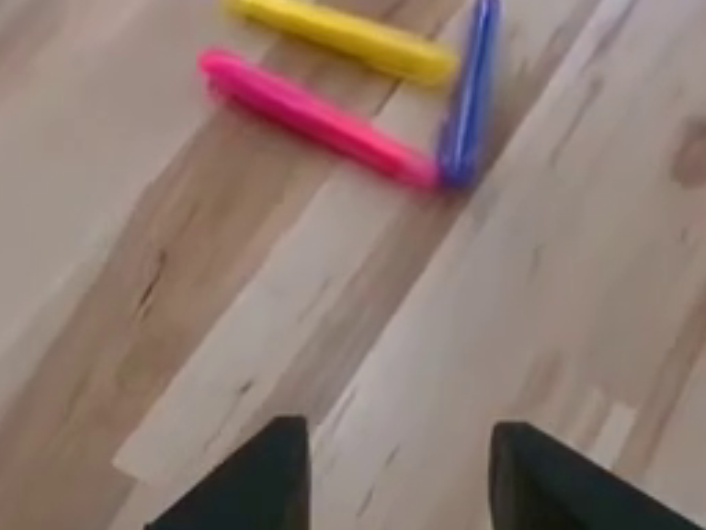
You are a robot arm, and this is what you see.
The camera's distance to point <359, 53> is greater than its distance to point <100, 247> by 1.9 inches.
From the lens, point <180, 139> is about 11.7 inches away.
The camera is separated from point <431, 343> by 11.5 inches.
